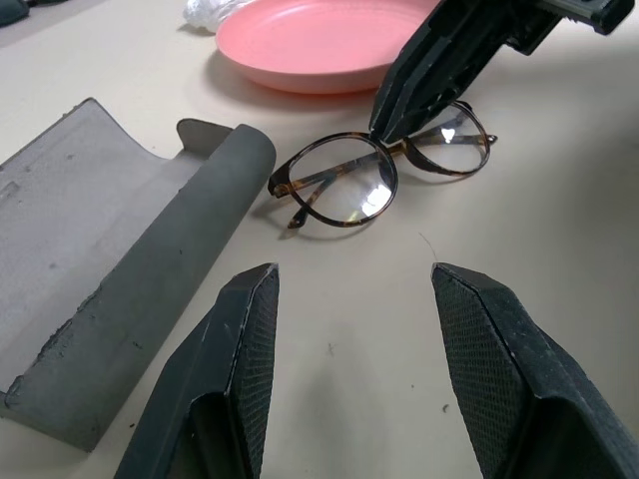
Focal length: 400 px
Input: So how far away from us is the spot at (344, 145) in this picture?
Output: 20.5 cm.
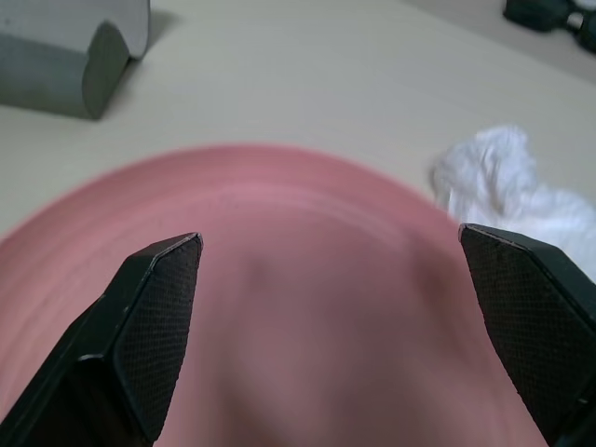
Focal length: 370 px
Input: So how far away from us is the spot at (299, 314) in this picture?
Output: 13.7 cm.
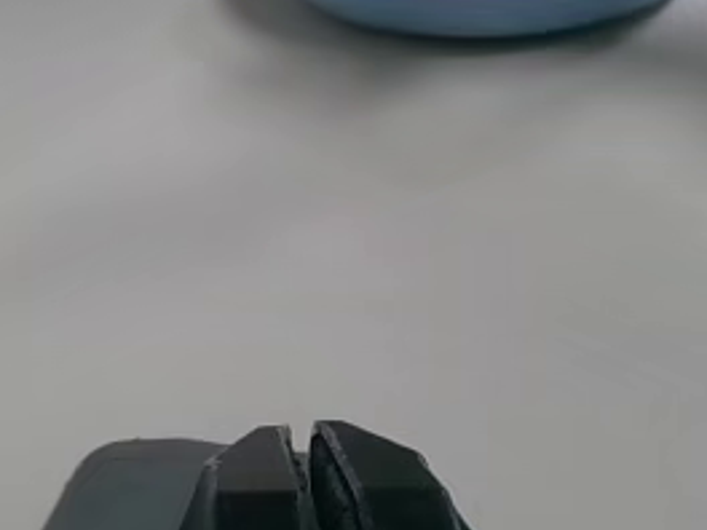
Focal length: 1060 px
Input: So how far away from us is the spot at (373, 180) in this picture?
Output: 33.4 cm.
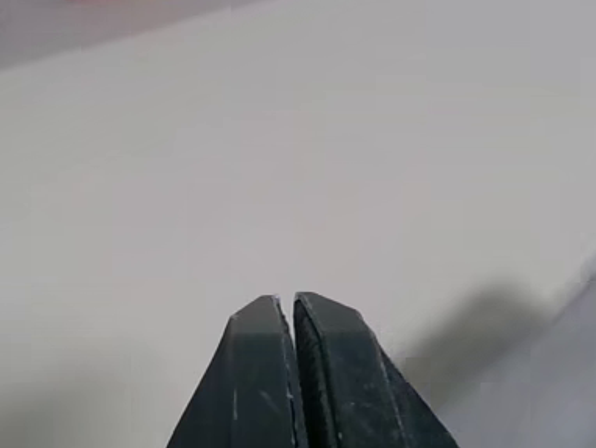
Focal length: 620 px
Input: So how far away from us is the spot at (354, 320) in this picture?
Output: 8.2 cm.
